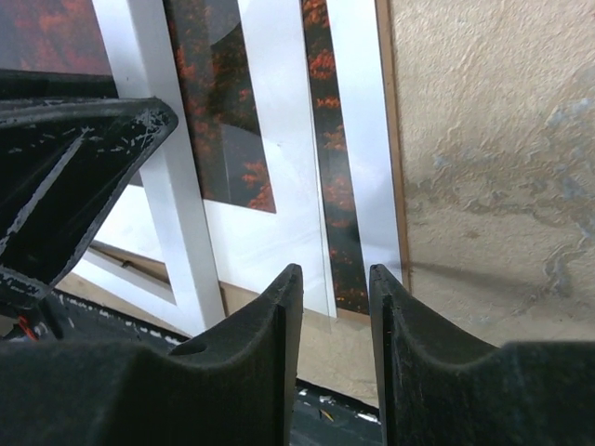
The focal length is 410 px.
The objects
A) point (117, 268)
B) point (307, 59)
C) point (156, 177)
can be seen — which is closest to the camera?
point (307, 59)

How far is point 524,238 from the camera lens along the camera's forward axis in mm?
121

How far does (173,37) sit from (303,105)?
6.5 centimetres

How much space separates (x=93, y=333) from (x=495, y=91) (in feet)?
1.342

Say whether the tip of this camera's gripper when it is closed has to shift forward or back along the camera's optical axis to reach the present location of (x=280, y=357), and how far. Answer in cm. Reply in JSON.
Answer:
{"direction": "back", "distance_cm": 5.7}

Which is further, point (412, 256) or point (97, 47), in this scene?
point (97, 47)

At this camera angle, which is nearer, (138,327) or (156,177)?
(156,177)

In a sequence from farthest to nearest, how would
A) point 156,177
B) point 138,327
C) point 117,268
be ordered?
point 138,327 → point 117,268 → point 156,177

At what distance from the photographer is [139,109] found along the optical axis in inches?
6.17

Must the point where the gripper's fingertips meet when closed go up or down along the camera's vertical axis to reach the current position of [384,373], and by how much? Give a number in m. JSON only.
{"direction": "down", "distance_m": 0.019}

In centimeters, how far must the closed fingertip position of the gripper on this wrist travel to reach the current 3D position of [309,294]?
4.6

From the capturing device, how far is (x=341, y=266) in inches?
6.75

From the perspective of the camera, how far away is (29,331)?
18.84 inches

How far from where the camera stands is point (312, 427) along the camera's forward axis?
0.804 ft

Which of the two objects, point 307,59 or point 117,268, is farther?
point 117,268

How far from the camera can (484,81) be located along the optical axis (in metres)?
0.109

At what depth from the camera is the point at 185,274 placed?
21.7cm

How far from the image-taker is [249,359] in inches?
2.59

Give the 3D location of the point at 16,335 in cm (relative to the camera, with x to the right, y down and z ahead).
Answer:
(-31.5, 12.7, 48.4)

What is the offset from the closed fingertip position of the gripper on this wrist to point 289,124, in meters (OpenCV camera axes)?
(-0.017, -0.055, 0.005)

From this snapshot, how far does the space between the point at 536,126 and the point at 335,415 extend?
0.187 metres

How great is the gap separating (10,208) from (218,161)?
77 mm

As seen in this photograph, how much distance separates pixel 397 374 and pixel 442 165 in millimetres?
76

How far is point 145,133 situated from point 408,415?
0.141 m

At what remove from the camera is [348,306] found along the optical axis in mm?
180

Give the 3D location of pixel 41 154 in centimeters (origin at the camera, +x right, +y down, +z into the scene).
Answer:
(-8.3, -2.2, 14.0)

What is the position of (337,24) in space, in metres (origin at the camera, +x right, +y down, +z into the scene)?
(0.013, -0.062, 0.126)
